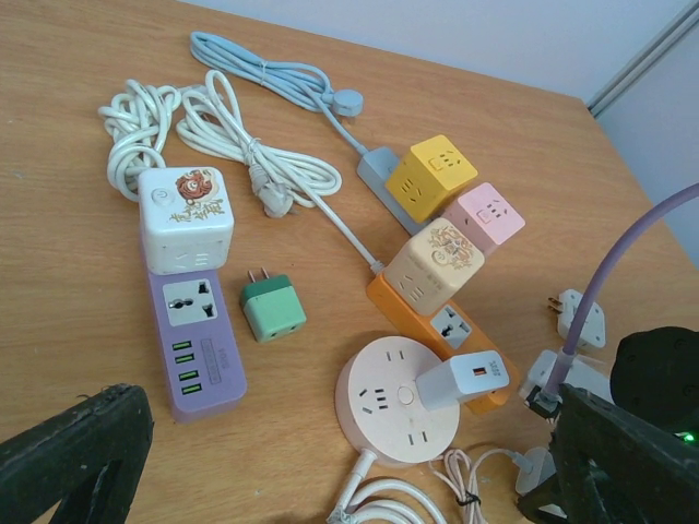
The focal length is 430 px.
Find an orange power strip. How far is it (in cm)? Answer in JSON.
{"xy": [416, 326], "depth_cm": 38.7}
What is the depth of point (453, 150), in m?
0.442
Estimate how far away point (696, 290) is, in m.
0.648
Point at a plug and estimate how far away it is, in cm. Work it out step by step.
Position in the image: (433, 171)
Edge pixels: (398, 201), (457, 150)
Size in the image = √((457 − 398)² + (201 − 150)²) = 78 px
Real size ≈ 8.0 cm
Distance from the camera = focal length × real size / size in the image = 430 × 8.0 / 78 = 44.1 cm
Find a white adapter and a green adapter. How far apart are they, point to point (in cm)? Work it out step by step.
White adapter: at (186, 206), depth ≈ 28.4 cm
Green adapter: at (270, 302), depth ≈ 34.2 cm
Gap across the image ≈ 8.4 cm
Depth gap = 34.2 − 28.4 = 5.8 cm
Straight-line distance = √(gap across the image² + depth gap²) = √(8.4² + 5.8²) = 10.2 cm
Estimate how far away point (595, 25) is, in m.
0.724
